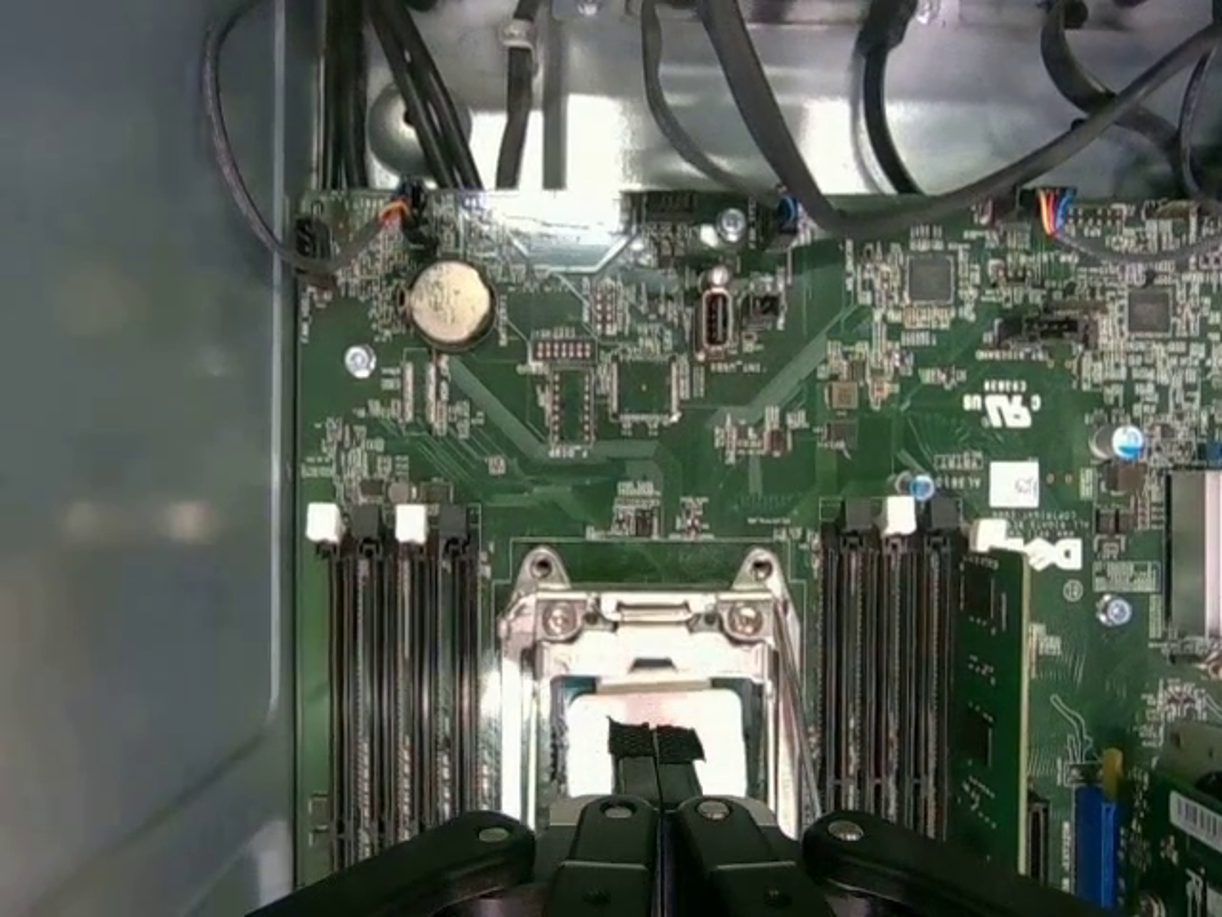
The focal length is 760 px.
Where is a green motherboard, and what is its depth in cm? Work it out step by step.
Pixel: (951, 419)
Edges: (300, 528), (1206, 564)
Size in the image = sqrt((1206 - 300)**2 + (564 - 528)**2) = 907 px
Actual size ~ 22.2 cm
Depth = focal length * actual size / size in the image = 760 * 22.2 / 907 = 18.6 cm
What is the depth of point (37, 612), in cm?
10.8
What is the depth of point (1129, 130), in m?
0.21
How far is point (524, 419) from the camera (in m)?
0.20
